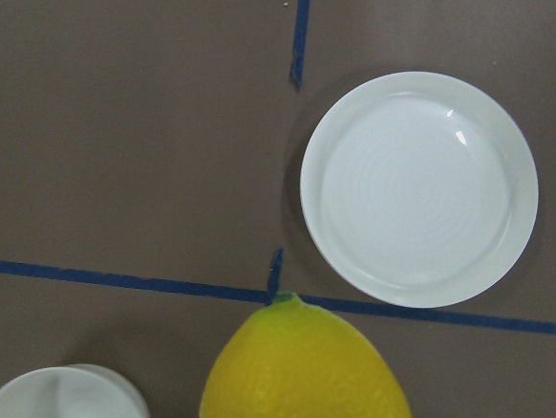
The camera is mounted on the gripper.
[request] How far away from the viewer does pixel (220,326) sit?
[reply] 0.348 meters
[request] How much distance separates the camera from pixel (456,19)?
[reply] 0.364 meters
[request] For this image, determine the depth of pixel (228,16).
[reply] 0.356 meters
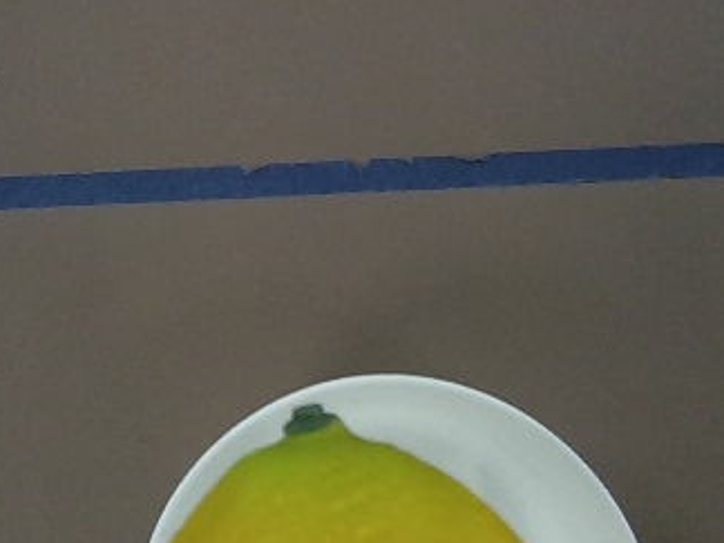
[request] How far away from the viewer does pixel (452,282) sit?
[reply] 0.297 meters
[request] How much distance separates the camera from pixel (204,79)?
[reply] 0.301 meters
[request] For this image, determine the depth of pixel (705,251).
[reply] 0.298 meters
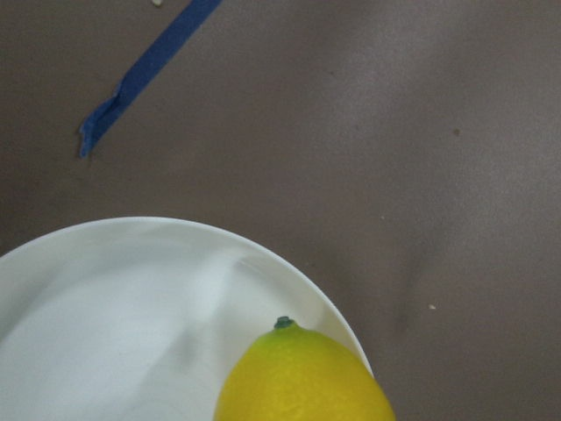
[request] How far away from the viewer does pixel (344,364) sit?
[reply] 0.129 meters
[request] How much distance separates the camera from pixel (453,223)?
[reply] 0.179 meters
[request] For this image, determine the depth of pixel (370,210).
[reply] 0.176 meters
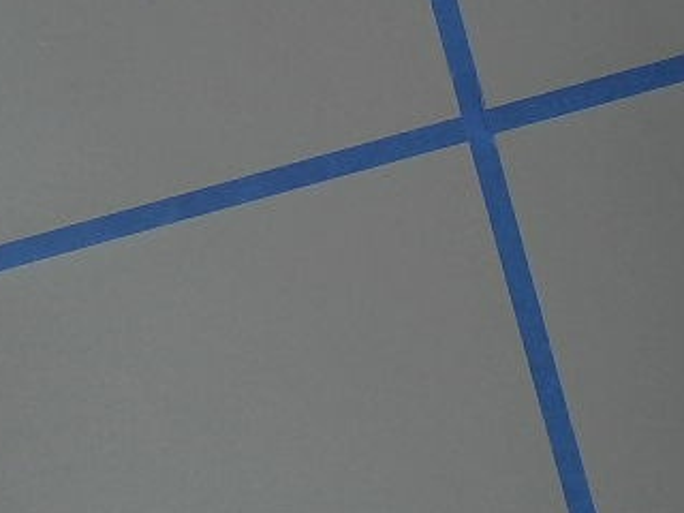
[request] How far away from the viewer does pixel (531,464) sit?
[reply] 0.386 meters
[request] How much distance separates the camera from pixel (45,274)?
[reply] 0.394 meters
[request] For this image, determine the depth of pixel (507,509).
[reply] 0.387 meters
